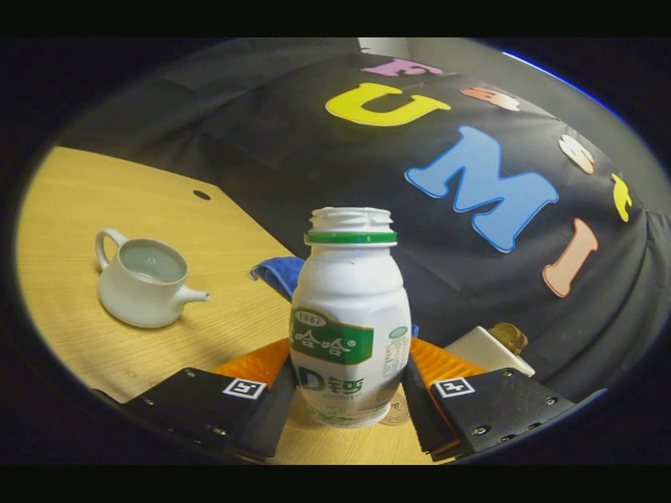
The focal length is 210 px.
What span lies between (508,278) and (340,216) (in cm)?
57.1

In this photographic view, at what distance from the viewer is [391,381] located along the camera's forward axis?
0.089 meters

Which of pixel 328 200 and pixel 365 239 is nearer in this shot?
pixel 365 239

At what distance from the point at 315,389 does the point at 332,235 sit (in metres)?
0.091

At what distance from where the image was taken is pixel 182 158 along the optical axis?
0.532 metres

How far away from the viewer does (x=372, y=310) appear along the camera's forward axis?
79 millimetres

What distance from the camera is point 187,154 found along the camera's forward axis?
533mm

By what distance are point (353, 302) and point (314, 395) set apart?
2.84 inches

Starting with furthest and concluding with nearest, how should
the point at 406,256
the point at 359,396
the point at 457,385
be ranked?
the point at 406,256 > the point at 359,396 > the point at 457,385

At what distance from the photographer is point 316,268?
88 mm

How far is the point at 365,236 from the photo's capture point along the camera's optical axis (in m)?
0.083

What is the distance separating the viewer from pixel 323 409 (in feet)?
0.292

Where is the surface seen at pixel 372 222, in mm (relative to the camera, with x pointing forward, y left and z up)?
(87, -15, 14)

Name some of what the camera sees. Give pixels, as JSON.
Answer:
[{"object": "wooden table", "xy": [96, 209]}, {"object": "pale teapot", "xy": [142, 283]}, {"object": "white water bottle", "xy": [349, 300]}, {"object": "folded blue cloth", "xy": [277, 271]}, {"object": "round coaster", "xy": [397, 417]}]

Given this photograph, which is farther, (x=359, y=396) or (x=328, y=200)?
(x=328, y=200)

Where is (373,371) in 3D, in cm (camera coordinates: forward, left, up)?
(8.2, -1.8, -6.3)

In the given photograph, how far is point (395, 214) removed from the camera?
0.468 meters

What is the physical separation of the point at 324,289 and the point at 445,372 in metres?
0.079
